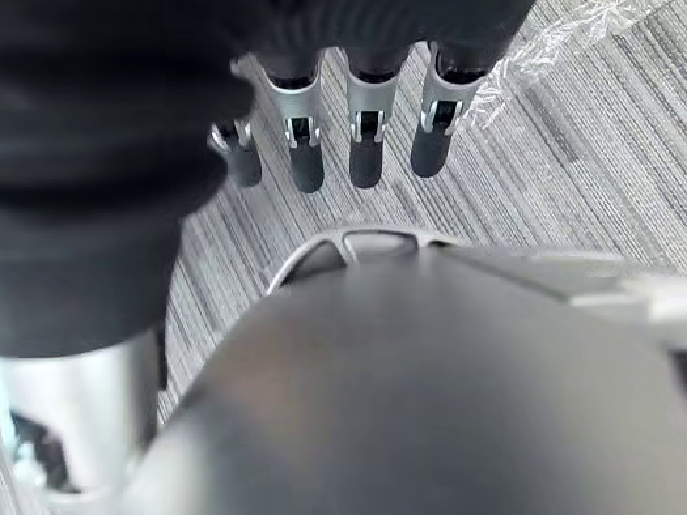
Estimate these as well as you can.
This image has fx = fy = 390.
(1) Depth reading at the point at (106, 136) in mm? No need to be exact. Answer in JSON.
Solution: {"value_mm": 45}
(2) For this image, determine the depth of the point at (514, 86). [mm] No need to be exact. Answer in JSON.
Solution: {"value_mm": 559}
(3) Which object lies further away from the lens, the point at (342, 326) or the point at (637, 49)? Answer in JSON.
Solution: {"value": "point at (637, 49)"}
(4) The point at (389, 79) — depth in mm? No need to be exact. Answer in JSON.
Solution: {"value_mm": 147}
